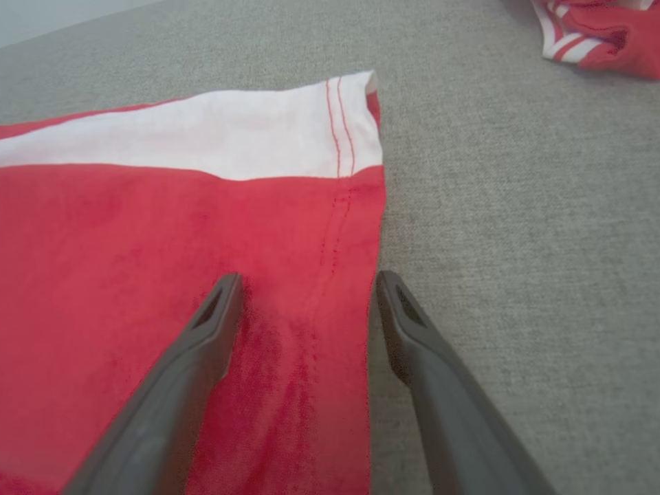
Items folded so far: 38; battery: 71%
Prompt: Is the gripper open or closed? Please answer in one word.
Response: Open

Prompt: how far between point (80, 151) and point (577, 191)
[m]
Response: About 0.205 metres, straight-line.

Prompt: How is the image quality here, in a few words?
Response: Soft and slightly hazy, especially up close

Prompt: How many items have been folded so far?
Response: 38 items

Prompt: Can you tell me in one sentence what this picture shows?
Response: Two dark gripper fingers are positioned over the edge of a red cloth with a white band, lying on a grey fabric surface, with another red and white cloth in the top right corner.

